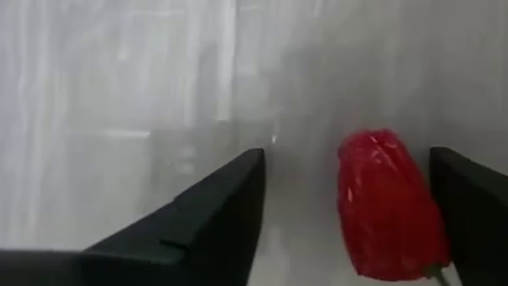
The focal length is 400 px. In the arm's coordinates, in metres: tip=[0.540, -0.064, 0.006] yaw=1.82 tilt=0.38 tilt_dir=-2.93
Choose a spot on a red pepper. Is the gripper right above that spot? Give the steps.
Red pepper: pixel (390, 218)
Where the gripper would land: (347, 174)
Error right in the image ≈ 0.007 m
Error up in the image ≈ -0.006 m
Image right, in the arm's axes = (cos(yaw), sin(yaw)) = (cos(1.82), sin(1.82)) = (-0.247, 0.969)
Image up, in the arm's axes = (-sin(yaw), cos(yaw)) = (-0.969, -0.247)
Move = error right × image right + error up × image up = 0.007 × (-0.247, 0.969) + (-0.006) × (-0.969, -0.247) = (0.004, 0.008) m
Target = tip + move = (0.540, -0.064) + (0.004, 0.008) = (0.544, -0.056) m
Distance to move = √(0.004² + 0.008²) = 0.009 m
Lined up (within 0.02 m)? 0.009 < 0.02, so yes
